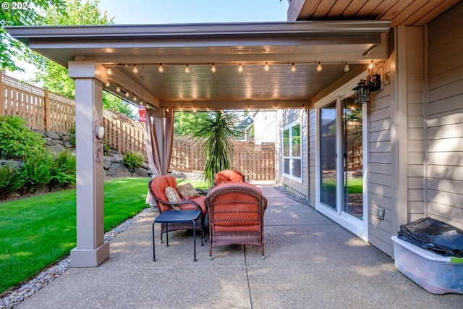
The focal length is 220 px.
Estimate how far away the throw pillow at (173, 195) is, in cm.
353.1
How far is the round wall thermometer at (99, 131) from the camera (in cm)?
259.4
